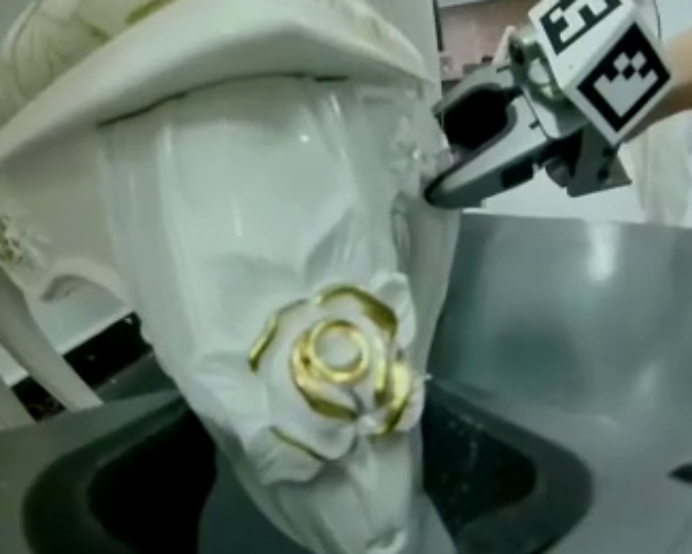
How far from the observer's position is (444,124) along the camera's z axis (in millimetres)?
264

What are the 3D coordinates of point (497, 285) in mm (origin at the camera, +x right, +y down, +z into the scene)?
(304, 22, 617)

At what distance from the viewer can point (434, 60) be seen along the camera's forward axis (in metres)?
0.376

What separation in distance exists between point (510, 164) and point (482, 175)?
0.020 meters

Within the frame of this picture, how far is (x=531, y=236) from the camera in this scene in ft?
2.525

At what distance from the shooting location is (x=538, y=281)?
0.602 m

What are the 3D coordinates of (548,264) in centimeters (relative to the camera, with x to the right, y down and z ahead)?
(44.7, -1.8, 64.9)

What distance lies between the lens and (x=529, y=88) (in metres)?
0.188

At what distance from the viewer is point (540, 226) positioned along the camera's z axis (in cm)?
81.6

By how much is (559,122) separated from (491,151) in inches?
2.01

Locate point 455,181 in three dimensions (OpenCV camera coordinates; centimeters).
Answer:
(8.1, -6.8, 22.1)

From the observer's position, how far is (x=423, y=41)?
1.150 feet

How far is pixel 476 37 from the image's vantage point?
455.0 cm

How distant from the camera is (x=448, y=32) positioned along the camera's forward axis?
4742 mm
